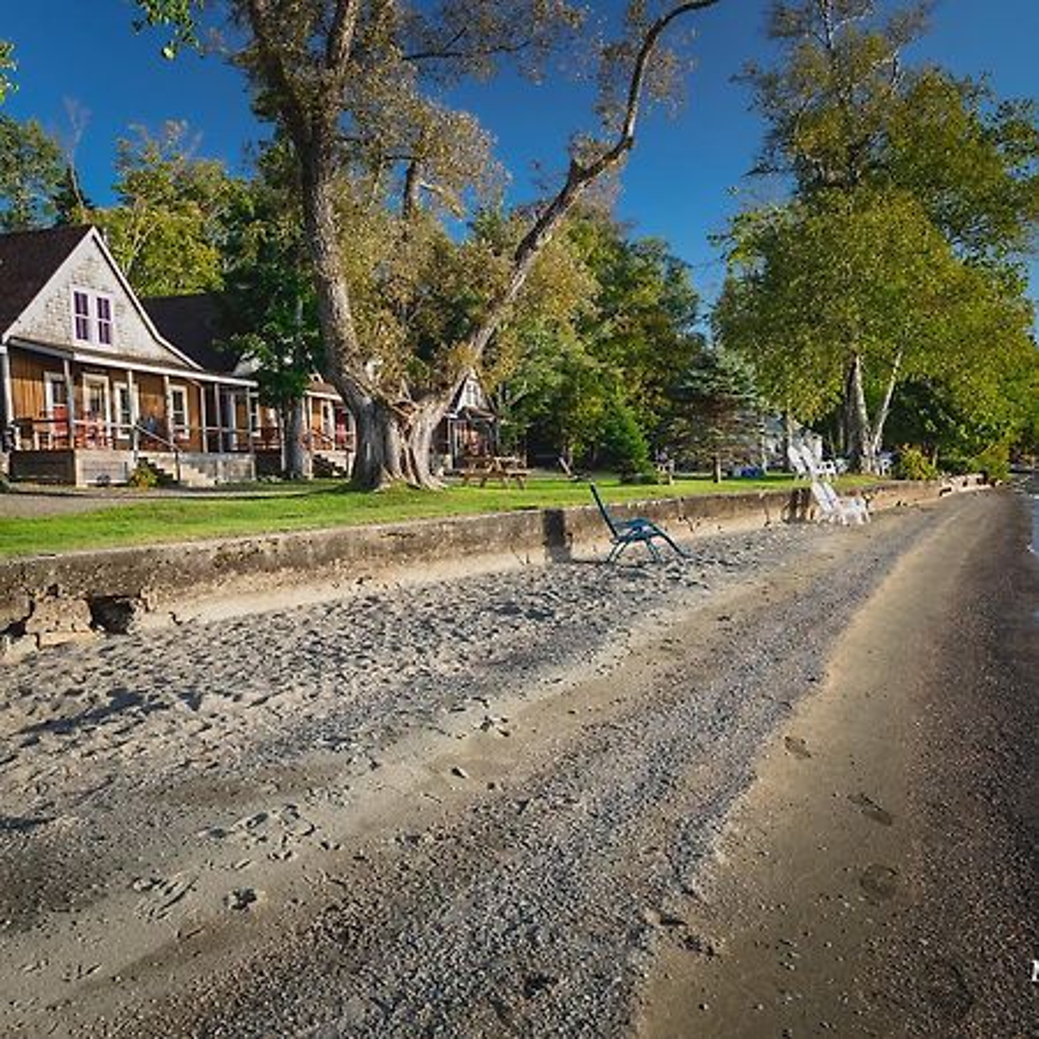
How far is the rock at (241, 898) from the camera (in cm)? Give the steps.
Edges: (223, 899), (263, 899)
Real span ≈ 13.9 cm
Span in pixels = 263 - 223 = 40 px
Focal length ≈ 800 px
Depth = focal length · real span / span in pixels = 800 · 13.9 / 40 = 278.0 cm
